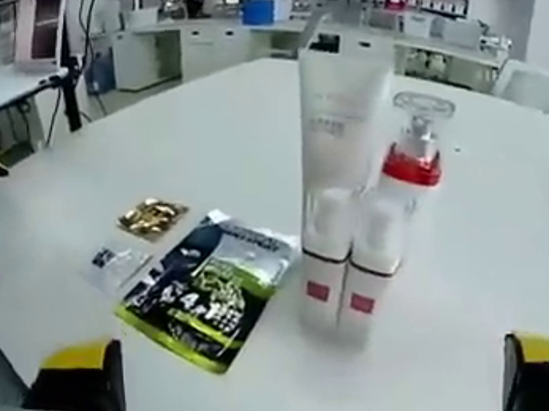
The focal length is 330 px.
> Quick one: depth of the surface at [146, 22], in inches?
It's 127.6in away.
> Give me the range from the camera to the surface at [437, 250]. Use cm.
31.3cm from the camera.
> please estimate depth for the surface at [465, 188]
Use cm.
41.1cm.
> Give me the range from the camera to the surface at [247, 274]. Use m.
That's 0.292m.
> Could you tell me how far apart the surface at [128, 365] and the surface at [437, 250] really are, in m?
Roughly 0.305m.
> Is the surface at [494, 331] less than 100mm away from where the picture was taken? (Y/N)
N
